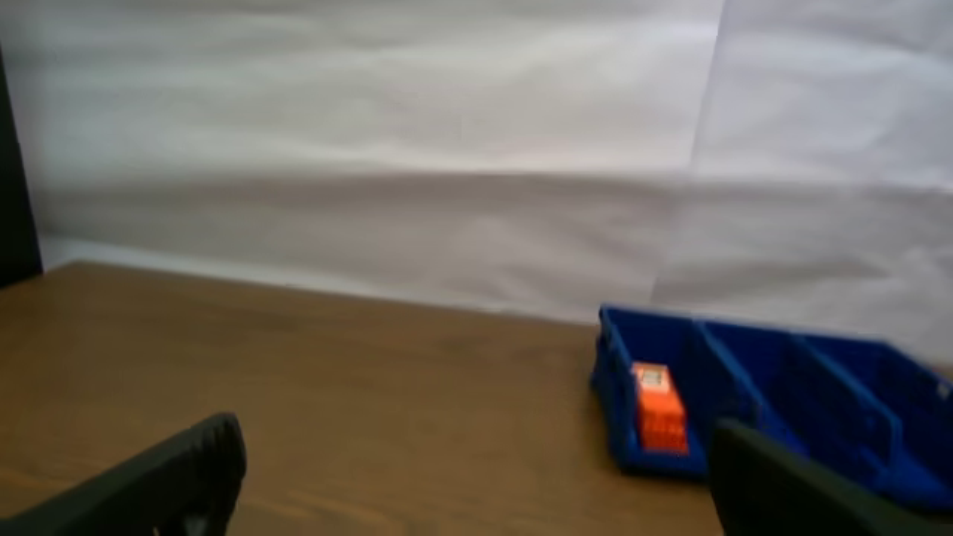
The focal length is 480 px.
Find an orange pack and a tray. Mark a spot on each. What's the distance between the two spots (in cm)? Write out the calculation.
Orange pack: at (657, 408), depth ≈ 40.8 cm
Tray: at (834, 432), depth ≈ 41.1 cm
Offset across the image ≈ 15.6 cm
Depth offset = 41.1 − 40.8 = 0.3 cm
Total distance = √(offset across the image² + depth offset²) = √(15.6² + 0.3²) = 15.6 cm
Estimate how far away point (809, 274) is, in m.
0.609
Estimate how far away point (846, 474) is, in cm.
39.0
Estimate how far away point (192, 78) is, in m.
0.590
